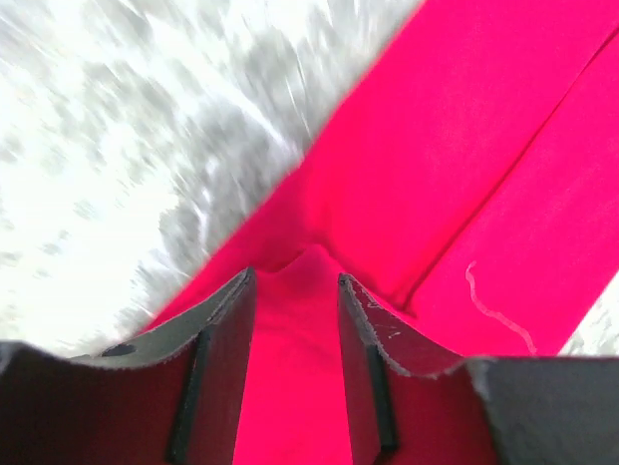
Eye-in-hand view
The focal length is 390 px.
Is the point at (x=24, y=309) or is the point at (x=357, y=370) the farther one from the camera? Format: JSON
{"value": "point at (x=24, y=309)"}
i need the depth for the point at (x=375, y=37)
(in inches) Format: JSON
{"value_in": 7.9}
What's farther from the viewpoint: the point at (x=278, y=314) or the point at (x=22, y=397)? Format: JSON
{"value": "point at (x=278, y=314)"}
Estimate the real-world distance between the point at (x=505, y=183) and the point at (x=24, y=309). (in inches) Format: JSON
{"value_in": 10.2}
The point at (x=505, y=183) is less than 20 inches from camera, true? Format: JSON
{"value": true}
